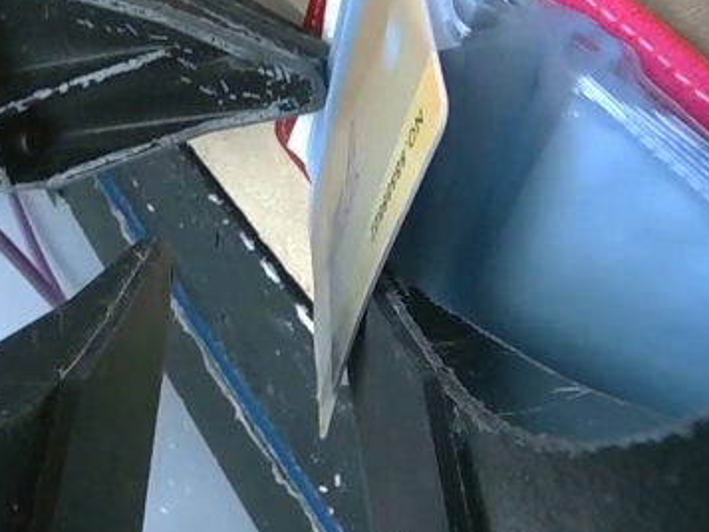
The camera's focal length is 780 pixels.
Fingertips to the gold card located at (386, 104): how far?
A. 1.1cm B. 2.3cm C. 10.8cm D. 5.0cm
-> D
